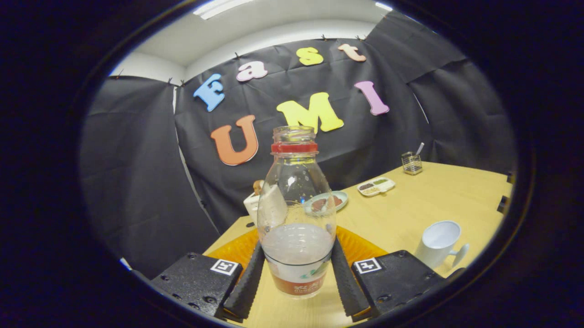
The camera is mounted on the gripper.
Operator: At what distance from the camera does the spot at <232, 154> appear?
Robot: about 80.0 centimetres
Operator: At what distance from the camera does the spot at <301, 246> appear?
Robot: about 9.5 centimetres
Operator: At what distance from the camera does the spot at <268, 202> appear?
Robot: about 10.1 centimetres
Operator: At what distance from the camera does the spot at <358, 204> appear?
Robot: about 53.5 centimetres
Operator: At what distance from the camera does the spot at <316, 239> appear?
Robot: about 9.6 centimetres
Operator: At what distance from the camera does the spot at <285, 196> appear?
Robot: about 9.8 centimetres
